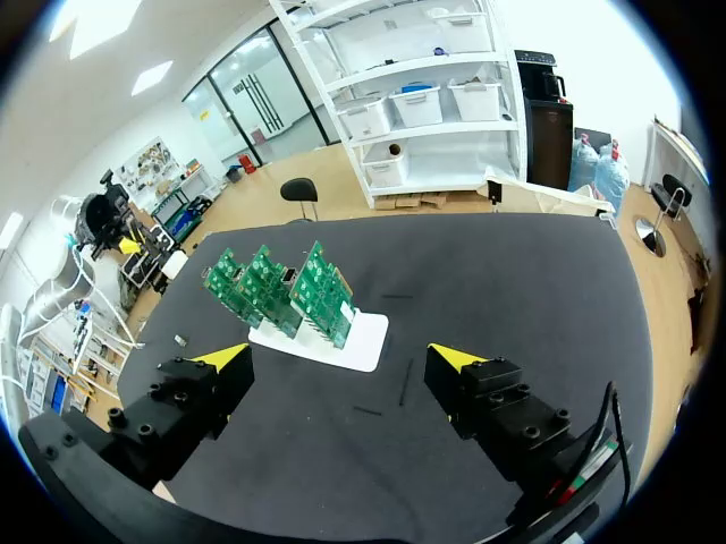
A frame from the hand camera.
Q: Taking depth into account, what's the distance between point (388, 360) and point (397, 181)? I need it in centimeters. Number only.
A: 149.6
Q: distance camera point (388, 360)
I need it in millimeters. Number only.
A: 270
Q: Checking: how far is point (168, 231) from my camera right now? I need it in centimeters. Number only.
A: 270.0
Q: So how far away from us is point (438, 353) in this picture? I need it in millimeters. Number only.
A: 96
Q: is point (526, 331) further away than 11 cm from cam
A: Yes
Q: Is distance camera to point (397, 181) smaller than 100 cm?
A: No
